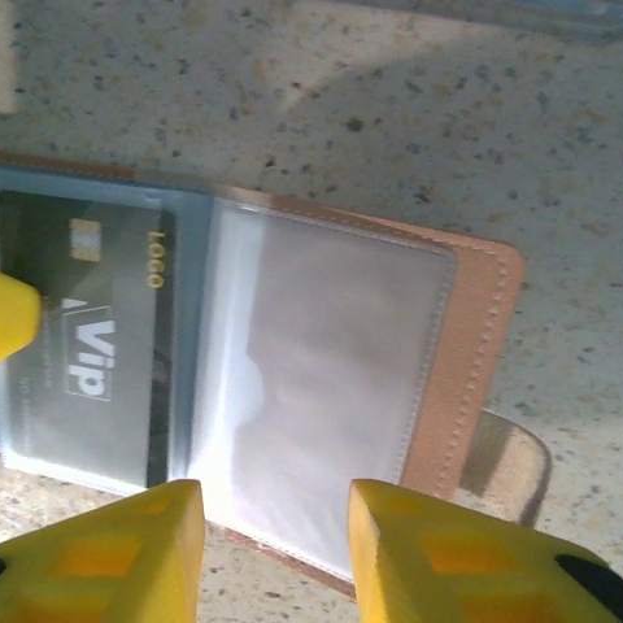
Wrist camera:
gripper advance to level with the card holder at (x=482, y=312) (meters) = 0.04
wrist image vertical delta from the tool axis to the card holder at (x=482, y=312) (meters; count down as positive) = -0.02
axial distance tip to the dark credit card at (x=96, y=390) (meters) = 0.06
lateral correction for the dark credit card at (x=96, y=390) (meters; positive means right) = -0.05
